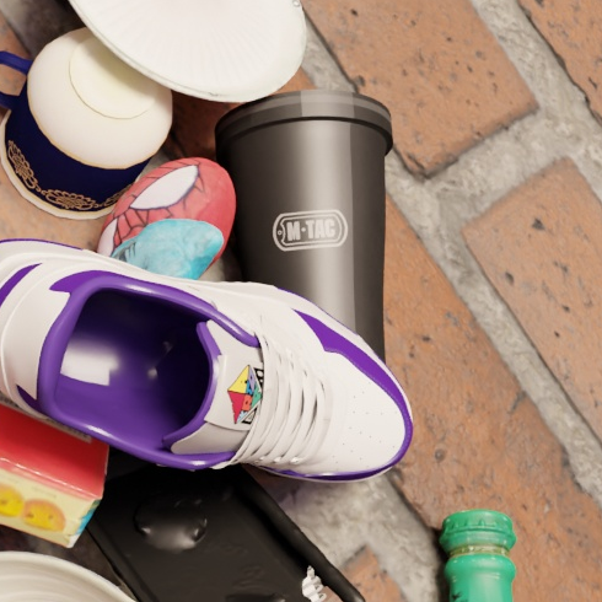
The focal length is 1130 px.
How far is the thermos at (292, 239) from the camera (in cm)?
65.6
